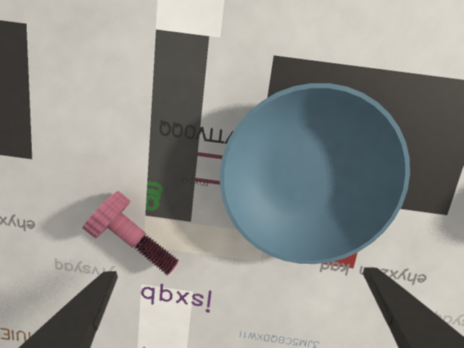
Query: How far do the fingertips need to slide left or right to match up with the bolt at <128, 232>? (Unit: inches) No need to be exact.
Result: It's 3 in left.
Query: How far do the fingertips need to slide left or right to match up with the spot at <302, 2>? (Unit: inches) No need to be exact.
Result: It's 2 in right.
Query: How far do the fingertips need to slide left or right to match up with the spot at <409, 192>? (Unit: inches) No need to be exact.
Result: It's 5 in right.
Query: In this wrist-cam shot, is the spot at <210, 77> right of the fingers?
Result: no
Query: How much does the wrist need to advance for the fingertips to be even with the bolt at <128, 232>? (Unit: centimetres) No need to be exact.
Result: Something like 9 cm.
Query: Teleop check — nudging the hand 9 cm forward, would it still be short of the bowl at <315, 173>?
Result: yes
